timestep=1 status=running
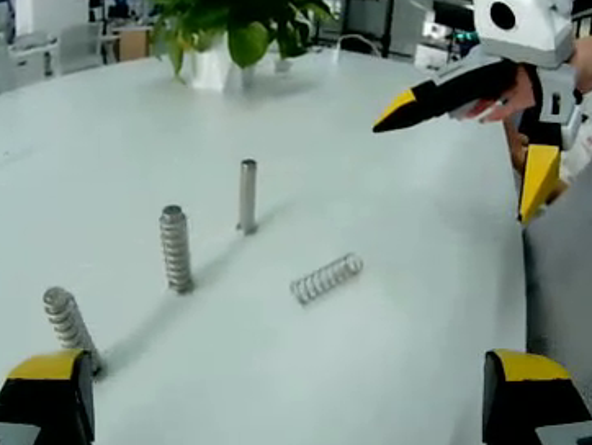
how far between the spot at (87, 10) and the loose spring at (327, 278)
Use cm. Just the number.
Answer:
574.6
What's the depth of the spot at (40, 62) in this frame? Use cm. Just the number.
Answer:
215.0
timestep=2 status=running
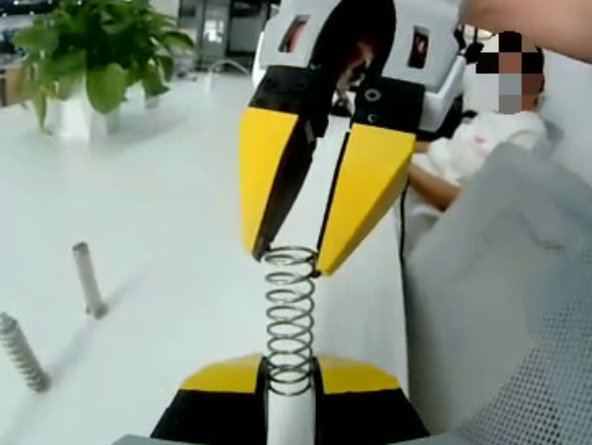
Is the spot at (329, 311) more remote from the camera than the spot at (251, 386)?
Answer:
yes
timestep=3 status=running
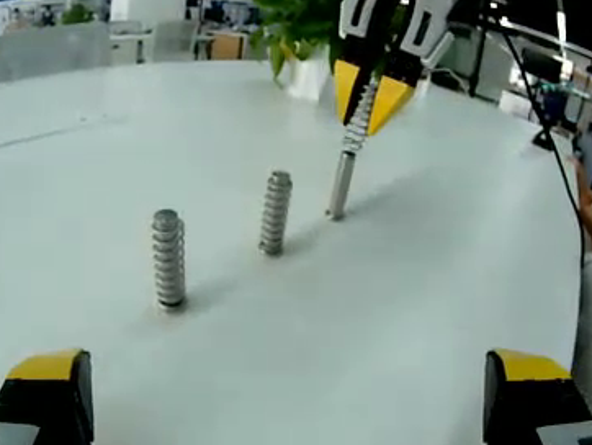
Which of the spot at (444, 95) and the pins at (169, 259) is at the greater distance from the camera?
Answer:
spot at (444, 95)
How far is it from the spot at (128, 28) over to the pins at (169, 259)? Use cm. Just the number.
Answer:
397.0
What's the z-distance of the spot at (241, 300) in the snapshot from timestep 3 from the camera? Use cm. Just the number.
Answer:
19.6
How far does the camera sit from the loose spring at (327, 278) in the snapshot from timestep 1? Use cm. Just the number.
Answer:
22.5
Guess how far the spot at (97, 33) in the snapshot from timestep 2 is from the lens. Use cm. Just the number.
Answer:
44.0
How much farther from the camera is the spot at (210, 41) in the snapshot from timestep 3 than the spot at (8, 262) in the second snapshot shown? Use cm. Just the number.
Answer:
369.5
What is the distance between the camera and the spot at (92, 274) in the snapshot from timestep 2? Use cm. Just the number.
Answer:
20.6
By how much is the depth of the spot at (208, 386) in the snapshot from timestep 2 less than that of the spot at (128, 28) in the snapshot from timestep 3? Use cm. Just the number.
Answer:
293.6
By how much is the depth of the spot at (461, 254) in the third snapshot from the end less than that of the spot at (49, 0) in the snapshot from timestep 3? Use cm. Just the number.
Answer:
344.5
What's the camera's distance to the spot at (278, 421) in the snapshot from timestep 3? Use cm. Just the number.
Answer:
13.4
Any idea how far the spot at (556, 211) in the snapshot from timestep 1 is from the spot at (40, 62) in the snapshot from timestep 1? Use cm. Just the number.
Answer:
338.5
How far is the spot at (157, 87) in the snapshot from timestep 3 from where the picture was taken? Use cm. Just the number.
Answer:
66.1
